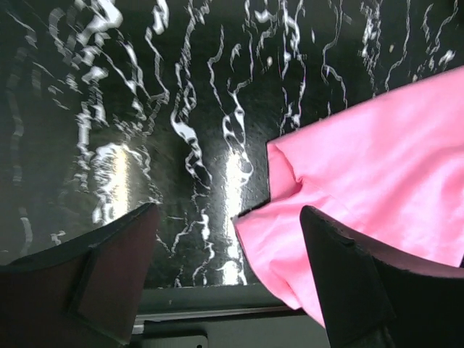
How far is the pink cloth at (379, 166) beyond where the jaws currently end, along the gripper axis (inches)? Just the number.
6.0
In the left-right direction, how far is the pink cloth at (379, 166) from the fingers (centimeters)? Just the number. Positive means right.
18.2
